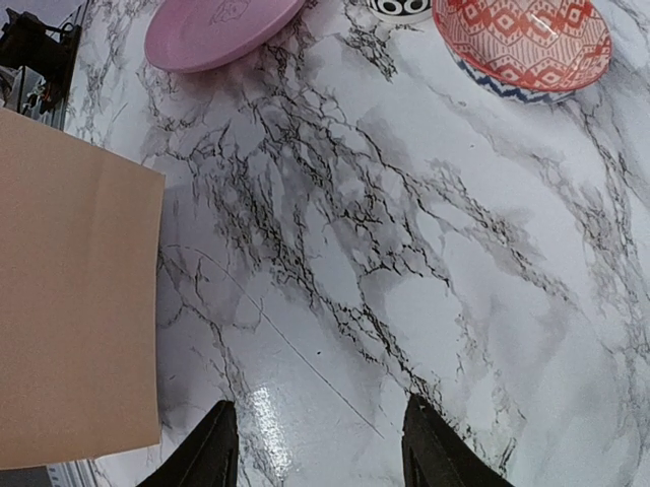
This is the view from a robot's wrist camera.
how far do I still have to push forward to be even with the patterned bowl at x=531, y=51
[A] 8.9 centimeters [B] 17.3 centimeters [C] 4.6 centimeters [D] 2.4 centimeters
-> [B]
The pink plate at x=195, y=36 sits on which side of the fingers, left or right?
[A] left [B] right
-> [A]
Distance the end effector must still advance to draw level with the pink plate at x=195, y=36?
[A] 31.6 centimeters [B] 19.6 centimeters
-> [A]
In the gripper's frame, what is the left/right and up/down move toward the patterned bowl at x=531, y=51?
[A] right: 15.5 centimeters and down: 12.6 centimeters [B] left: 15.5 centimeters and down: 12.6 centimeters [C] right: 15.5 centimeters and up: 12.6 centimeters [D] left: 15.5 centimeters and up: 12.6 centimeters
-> [C]
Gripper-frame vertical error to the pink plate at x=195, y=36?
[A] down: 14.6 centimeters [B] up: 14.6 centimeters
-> [B]
